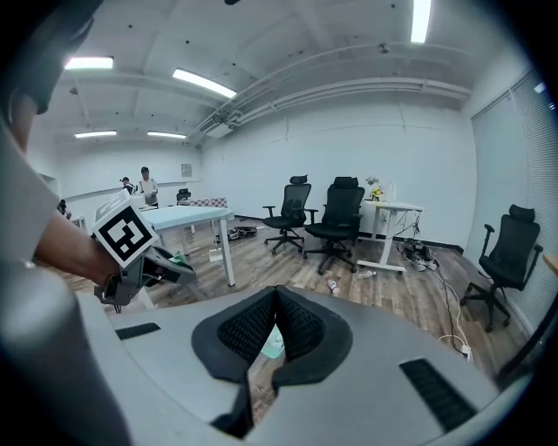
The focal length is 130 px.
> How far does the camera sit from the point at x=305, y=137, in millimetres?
About 2573 millimetres
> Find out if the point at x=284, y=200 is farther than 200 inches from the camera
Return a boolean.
False
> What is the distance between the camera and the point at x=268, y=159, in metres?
About 3.199 metres
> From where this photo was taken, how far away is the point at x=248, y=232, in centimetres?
About 254.1 centimetres
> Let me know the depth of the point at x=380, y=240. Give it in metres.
About 1.959 metres
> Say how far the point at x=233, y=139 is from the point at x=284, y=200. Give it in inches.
About 124.9 inches
